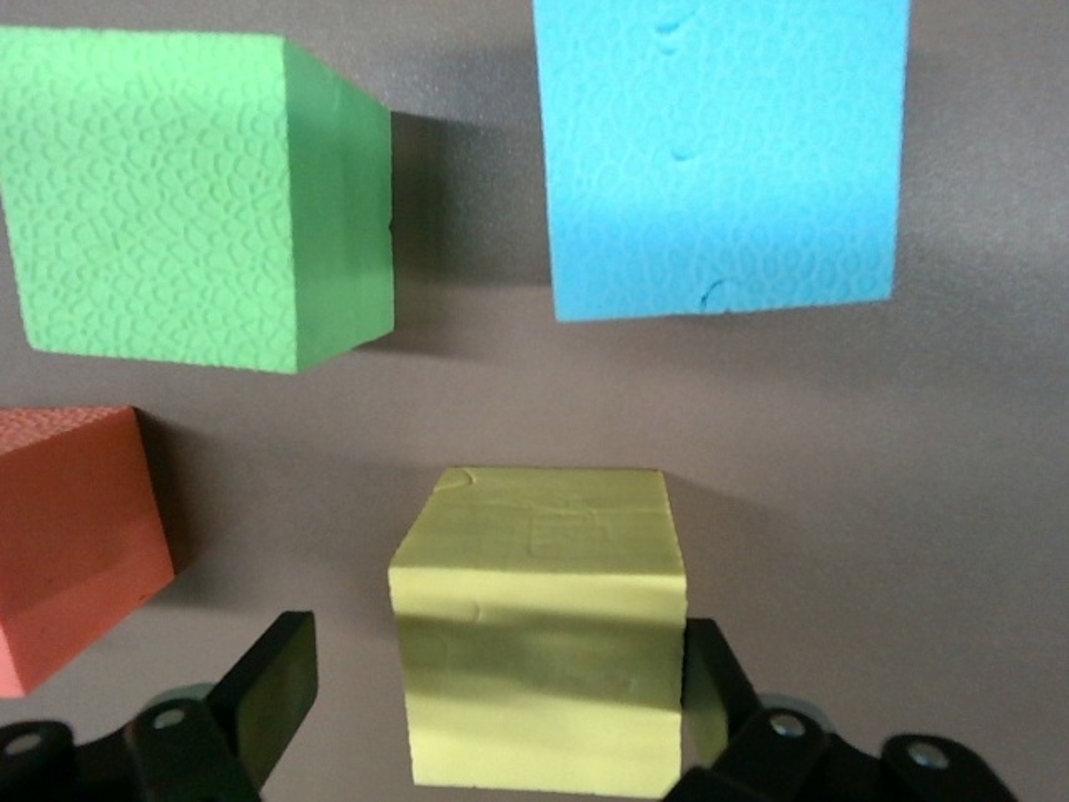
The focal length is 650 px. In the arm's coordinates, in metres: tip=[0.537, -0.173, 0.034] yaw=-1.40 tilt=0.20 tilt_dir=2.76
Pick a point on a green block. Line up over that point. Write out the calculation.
Green block: at (184, 192)
Where the gripper would land: (499, 652)
Offset right in the image ≈ -0.053 m
Offset up in the image ≈ 0.112 m
Image right, in the arm's axes = (cos(yaw), sin(yaw)) = (cos(-1.40), sin(-1.40)) = (0.170, -0.985)
Image up, in the arm's axes = (-sin(yaw), cos(yaw)) = (0.985, 0.170)
Move = offset right × image right + offset up × image up = -0.053 × (0.170, -0.985) + 0.112 × (0.985, 0.170) = (0.101, 0.071) m
Target = tip + move = (0.537, -0.173) + (0.101, 0.071) = (0.638, -0.102) m
Distance to move = √(0.101² + 0.071²) = 0.123 m
Lined up before the move (within 0.02 m)? 0.123 ≥ 0.02, so no
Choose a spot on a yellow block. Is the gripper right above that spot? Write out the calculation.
Yellow block: at (543, 644)
Where the gripper would land: (499, 652)
Offset right in the image ≈ 0.014 m
Offset up in the image ≈ 0.017 m
Image right, in the arm's axes = (cos(yaw), sin(yaw)) = (cos(-1.40), sin(-1.40)) = (0.170, -0.985)
Image up, in the arm's axes = (-sin(yaw), cos(yaw)) = (0.985, 0.170)
Move = offset right × image right + offset up × image up = 0.014 × (0.170, -0.985) + 0.017 × (0.985, 0.170) = (0.019, -0.011) m
Target = tip + move = (0.537, -0.173) + (0.019, -0.011) = (0.556, -0.184) m
Distance to move = √(0.019² + (-0.011)²) = 0.022 m
Lined up (within 0.02 m)? 0.022 ≥ 0.02, so no
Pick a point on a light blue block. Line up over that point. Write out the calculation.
Light blue block: at (719, 151)
Where the gripper would land: (499, 652)
Offset right in the image ≈ 0.045 m
Offset up in the image ≈ 0.115 m
Image right, in the arm's axes = (cos(yaw), sin(yaw)) = (cos(-1.40), sin(-1.40)) = (0.170, -0.985)
Image up, in the arm's axes = (-sin(yaw), cos(yaw)) = (0.985, 0.170)
Move = offset right × image right + offset up × image up = 0.045 × (0.170, -0.985) + 0.115 × (0.985, 0.170) = (0.121, -0.025) m
Target = tip + move = (0.537, -0.173) + (0.121, -0.025) = (0.658, -0.198) m
Distance to move = √(0.121² + (-0.025)²) = 0.124 m
Lined up before the move (within 0.02 m)? 0.124 ≥ 0.02, so no
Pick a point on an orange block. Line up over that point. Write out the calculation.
Orange block: at (67, 535)
Where the gripper would land: (499, 652)
Offset right in the image ≈ -0.121 m
Offset up in the image ≈ 0.026 m
Image right, in the arm's axes = (cos(yaw), sin(yaw)) = (cos(-1.40), sin(-1.40)) = (0.170, -0.985)
Image up, in the arm's axes = (-sin(yaw), cos(yaw)) = (0.985, 0.170)
Move = offset right × image right + offset up × image up = -0.121 × (0.170, -0.985) + 0.026 × (0.985, 0.170) = (0.005, 0.124) m
Target = tip + move = (0.537, -0.173) + (0.005, 0.124) = (0.542, -0.049) m
Distance to move = √(0.005² + 0.124²) = 0.124 m
Lined up before the move (within 0.02 m)? 0.124 ≥ 0.02, so no
